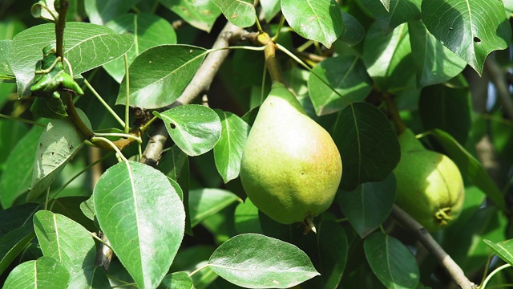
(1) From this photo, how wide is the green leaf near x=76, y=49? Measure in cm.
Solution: 3.6 cm
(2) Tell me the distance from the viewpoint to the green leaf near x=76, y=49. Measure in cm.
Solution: 65.0 cm
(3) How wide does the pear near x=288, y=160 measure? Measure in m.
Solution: 0.065 m
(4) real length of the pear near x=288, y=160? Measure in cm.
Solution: 9.1 cm
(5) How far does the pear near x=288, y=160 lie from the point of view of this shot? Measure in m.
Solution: 0.636 m
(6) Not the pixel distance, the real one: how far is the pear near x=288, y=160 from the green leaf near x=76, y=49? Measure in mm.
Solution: 157 mm
